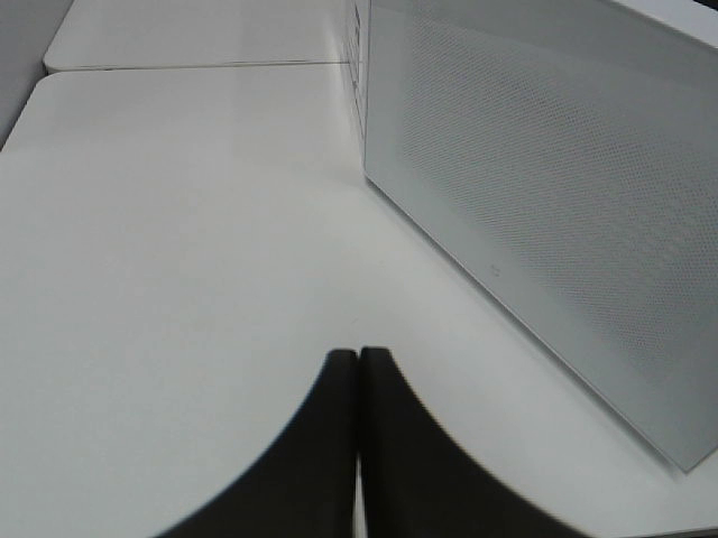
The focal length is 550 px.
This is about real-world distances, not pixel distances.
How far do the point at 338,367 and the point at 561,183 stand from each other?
0.27 meters

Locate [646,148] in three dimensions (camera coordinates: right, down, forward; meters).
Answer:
(0.144, -0.048, 0.277)

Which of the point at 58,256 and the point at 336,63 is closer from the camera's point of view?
the point at 58,256

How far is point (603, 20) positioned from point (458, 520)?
0.897 ft

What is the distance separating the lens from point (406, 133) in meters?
0.46

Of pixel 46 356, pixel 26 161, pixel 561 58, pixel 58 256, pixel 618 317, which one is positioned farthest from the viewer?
pixel 26 161

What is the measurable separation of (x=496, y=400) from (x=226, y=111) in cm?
42.2

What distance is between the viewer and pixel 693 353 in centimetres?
30.0

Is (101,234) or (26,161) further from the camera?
(26,161)

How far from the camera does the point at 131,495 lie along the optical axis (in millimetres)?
336

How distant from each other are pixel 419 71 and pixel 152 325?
27.6cm

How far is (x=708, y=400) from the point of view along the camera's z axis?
303mm

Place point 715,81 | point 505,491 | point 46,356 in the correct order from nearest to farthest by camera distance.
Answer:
point 505,491 < point 715,81 < point 46,356

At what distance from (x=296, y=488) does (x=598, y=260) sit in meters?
0.30

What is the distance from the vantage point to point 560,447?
0.36 m

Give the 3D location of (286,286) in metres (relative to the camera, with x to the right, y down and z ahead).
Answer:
(-0.057, 0.034, 0.448)

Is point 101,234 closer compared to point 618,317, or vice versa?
point 618,317

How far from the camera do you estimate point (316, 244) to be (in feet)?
1.57

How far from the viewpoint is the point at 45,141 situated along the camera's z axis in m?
0.58

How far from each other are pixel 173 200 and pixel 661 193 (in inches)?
15.79

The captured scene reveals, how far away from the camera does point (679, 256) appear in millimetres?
284

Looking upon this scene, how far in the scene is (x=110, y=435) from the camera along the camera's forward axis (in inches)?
14.27

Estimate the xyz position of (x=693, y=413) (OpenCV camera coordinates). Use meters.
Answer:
(0.191, 0.096, 0.318)
